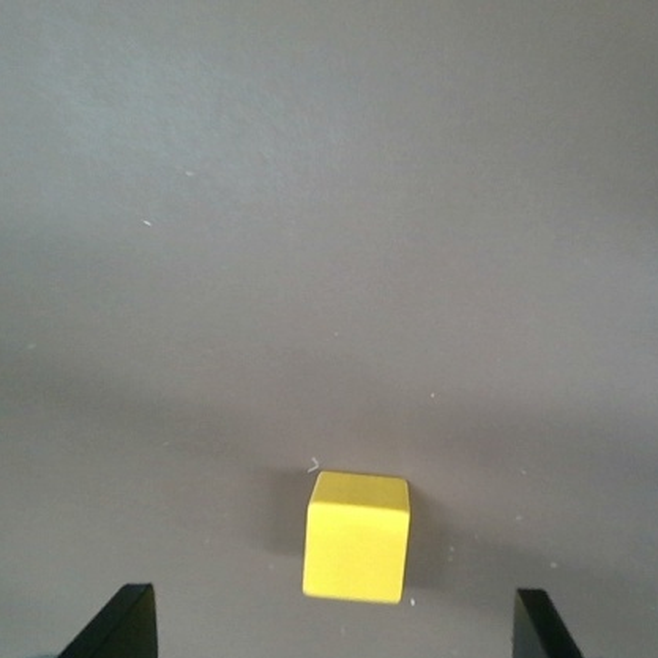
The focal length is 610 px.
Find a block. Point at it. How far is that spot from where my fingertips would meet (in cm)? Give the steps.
Where the fingertips would meet: at (340, 603), depth ≈ 16.4 cm
Block: at (358, 535), depth ≈ 29.7 cm
Forward = object depth - fingertip depth = 29.7 - 16.4 = 13.3 cm
Right of the fingertips ≈ 0.0 cm
Down from the fingertips ≈ 1.5 cm
Distance = √(forward² + right² + down²) = √(13.3² + 0.0² + 1.5²) = 13.4 cm
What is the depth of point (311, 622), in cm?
36.1
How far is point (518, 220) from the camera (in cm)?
31.2
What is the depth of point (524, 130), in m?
0.304
